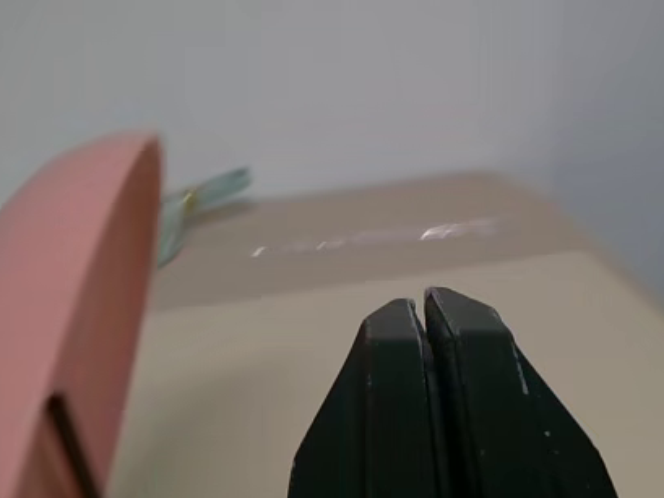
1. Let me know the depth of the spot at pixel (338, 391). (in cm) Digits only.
7.3
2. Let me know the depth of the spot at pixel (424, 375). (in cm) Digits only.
7.2
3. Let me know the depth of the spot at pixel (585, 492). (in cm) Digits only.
6.0
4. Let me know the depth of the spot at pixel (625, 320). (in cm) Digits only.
40.0
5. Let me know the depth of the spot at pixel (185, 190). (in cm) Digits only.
62.8
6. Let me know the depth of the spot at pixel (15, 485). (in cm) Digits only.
11.2
